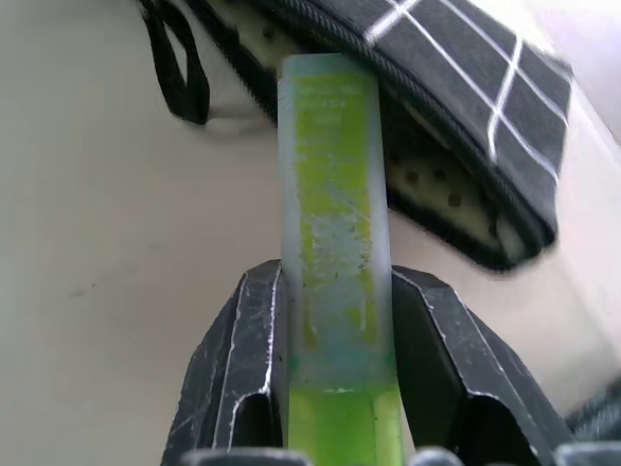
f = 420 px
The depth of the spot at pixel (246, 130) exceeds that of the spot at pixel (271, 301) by 0.072m.
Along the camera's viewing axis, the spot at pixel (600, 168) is 0.173m out.
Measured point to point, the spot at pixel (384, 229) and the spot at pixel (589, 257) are 0.115m apart.
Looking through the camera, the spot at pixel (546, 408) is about 0.058m away.
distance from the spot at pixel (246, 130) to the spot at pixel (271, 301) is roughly 0.089m
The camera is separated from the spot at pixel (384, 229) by 0.091m.
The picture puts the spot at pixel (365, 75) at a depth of 0.096m.
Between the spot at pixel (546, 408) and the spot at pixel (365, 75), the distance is 0.074m.
